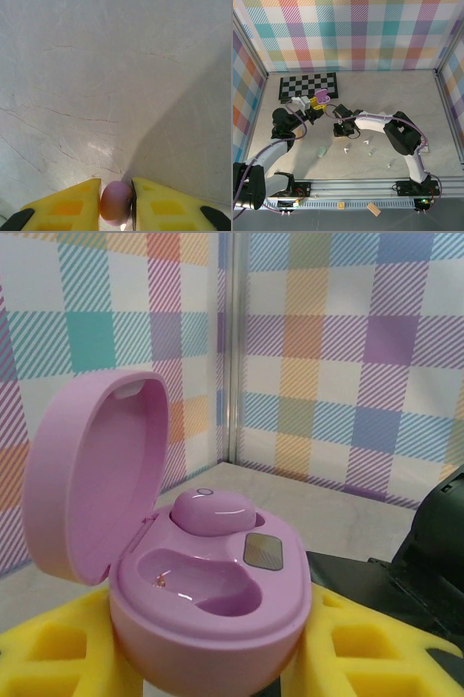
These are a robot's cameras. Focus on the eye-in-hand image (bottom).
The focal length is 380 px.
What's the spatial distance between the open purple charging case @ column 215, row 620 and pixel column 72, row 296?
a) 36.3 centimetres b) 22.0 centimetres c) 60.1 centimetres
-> c
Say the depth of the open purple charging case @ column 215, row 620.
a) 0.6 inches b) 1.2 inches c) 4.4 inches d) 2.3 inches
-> d
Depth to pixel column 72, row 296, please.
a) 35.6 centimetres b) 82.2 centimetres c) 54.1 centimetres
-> c
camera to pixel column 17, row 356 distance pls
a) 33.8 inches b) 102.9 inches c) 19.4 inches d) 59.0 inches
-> c
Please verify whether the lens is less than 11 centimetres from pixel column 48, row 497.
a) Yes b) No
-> a
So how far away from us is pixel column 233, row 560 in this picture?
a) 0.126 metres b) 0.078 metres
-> b
